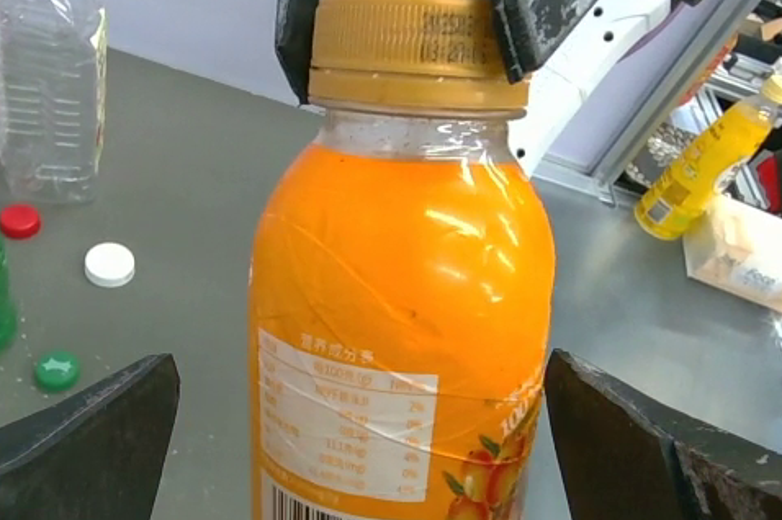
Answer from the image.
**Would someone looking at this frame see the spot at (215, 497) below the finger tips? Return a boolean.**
true

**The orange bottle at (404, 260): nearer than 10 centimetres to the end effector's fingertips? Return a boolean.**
true

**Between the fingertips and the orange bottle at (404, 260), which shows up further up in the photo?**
the orange bottle at (404, 260)

